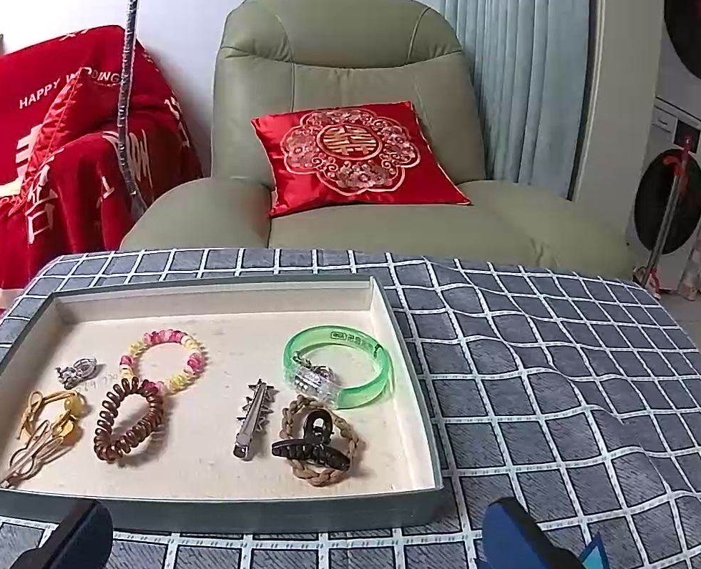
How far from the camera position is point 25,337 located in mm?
280

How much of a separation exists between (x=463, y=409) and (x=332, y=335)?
11.1 cm

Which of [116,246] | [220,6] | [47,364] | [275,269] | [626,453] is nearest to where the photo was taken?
[626,453]

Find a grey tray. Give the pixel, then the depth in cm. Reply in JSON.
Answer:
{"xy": [193, 514], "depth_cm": 17.7}

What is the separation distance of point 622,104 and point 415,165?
2.299 ft

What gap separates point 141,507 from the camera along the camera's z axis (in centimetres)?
17.1

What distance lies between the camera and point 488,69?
124.4 centimetres

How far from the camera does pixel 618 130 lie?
105.3 cm

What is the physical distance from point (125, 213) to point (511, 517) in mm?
898

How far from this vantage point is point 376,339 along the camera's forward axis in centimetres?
31.8

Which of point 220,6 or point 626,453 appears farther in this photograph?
point 220,6

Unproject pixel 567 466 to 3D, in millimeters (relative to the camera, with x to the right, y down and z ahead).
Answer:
(146, 109, 245)

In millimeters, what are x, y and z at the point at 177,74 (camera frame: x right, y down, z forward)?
(-598, -814, 1420)

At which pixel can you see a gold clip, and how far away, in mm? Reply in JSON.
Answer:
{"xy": [43, 427], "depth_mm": 225}

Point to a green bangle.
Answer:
(338, 367)

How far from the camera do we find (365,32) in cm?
114.6

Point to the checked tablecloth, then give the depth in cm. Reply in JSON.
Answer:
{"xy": [557, 390], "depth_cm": 30.3}

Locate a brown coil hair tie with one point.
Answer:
(131,421)

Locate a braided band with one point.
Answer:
(350, 447)

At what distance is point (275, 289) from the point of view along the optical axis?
361 mm

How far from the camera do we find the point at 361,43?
1.154m

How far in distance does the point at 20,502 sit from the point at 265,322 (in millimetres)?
230

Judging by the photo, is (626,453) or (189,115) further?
(189,115)
